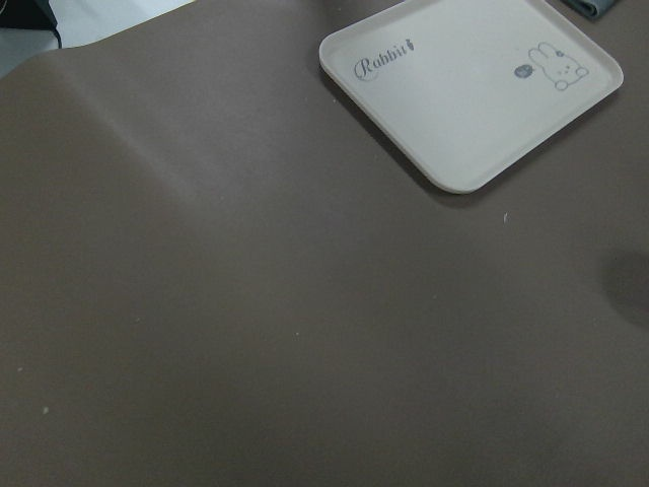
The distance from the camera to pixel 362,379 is 14 inches.
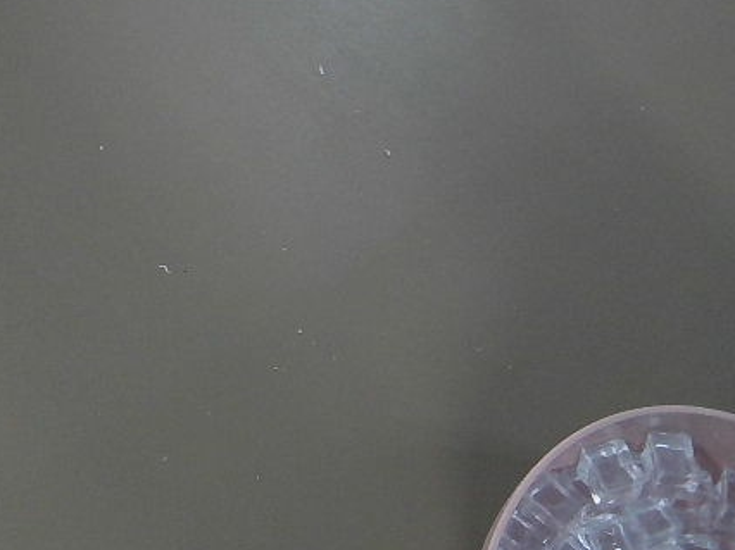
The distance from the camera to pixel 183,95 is 19 inches.
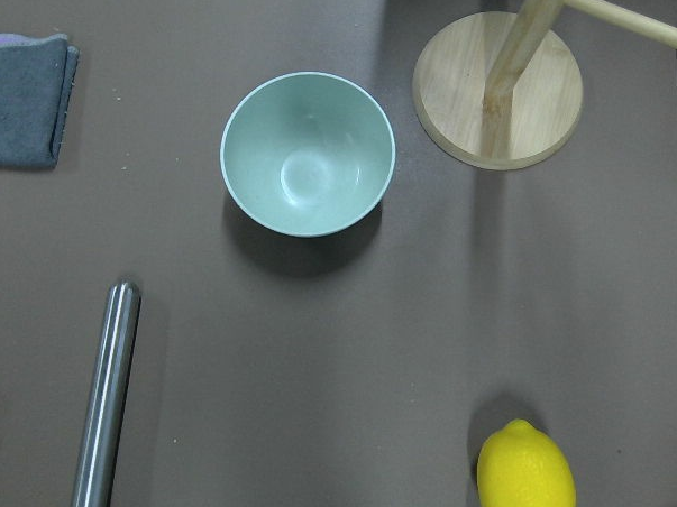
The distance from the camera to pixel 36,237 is 17 inches.
